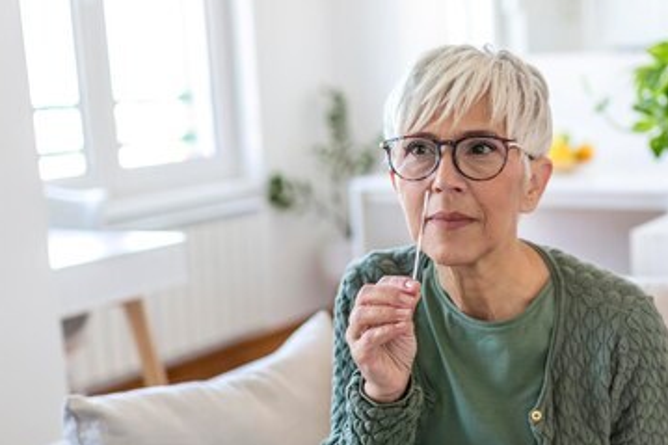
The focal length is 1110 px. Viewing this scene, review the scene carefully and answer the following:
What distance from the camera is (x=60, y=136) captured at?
3.58 m

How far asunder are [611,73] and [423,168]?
10.1 ft

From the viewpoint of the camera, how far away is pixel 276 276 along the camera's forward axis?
4.32 meters

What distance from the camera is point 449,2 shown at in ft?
14.7

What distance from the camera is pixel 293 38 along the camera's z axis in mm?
4449

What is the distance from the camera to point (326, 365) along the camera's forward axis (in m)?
1.89

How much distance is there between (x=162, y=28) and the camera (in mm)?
3989

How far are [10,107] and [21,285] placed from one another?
0.34 metres

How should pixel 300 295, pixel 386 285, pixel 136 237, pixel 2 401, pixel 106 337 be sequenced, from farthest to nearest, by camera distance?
pixel 300 295
pixel 106 337
pixel 136 237
pixel 2 401
pixel 386 285

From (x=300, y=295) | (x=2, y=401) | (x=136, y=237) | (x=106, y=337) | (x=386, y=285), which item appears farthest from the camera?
(x=300, y=295)

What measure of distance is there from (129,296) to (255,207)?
1.71m

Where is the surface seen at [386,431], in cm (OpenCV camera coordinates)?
(6, 24, 126)

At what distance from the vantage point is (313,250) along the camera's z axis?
4541mm

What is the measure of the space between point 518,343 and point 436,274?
0.14 metres

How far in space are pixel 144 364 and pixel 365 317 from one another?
5.42 feet

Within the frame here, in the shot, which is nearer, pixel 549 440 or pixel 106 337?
pixel 549 440

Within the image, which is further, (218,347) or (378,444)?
(218,347)

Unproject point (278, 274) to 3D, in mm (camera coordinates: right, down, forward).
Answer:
(-216, 204, 4335)

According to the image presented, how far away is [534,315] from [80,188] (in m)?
2.56

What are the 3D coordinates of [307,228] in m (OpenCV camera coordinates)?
(-0.10, 0.02, 4.51)

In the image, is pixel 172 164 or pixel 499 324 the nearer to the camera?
pixel 499 324

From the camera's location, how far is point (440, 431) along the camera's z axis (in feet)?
4.41

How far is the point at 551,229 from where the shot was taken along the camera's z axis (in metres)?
3.61
